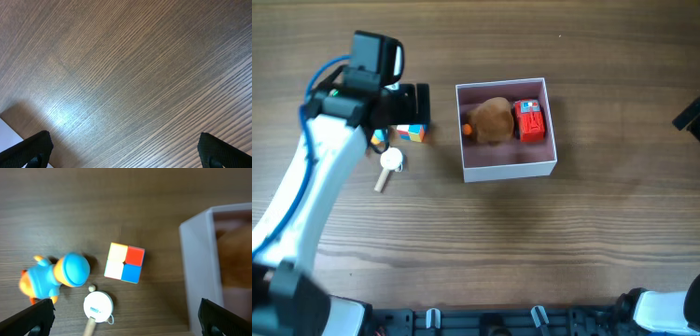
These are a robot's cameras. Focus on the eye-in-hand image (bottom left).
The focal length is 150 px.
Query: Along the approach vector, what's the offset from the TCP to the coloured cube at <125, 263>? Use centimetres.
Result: 12.0
